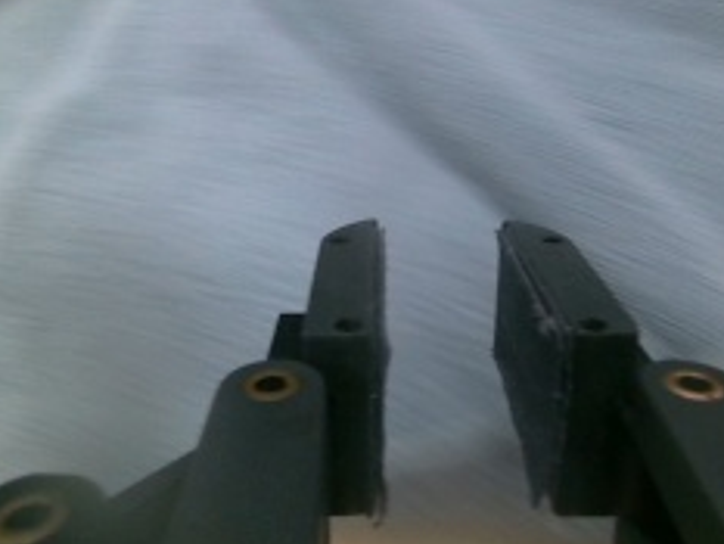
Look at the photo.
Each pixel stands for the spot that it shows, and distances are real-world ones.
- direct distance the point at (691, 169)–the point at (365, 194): 97 millimeters.
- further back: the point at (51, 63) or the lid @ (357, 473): No lid in view.
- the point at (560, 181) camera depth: 196 millimeters.
